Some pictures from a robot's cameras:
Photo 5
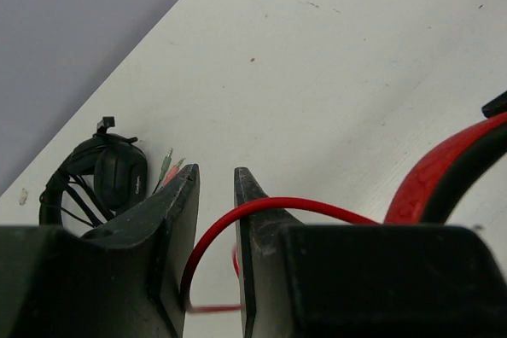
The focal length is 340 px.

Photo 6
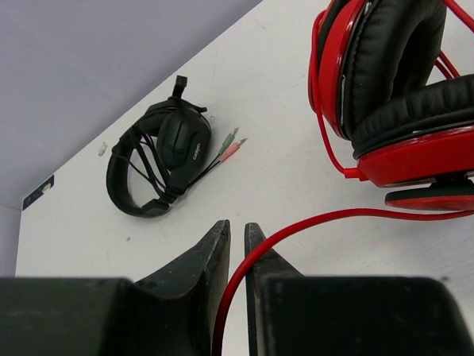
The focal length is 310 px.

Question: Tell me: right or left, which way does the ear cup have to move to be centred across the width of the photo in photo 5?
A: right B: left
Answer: A

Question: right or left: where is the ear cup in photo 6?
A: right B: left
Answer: A

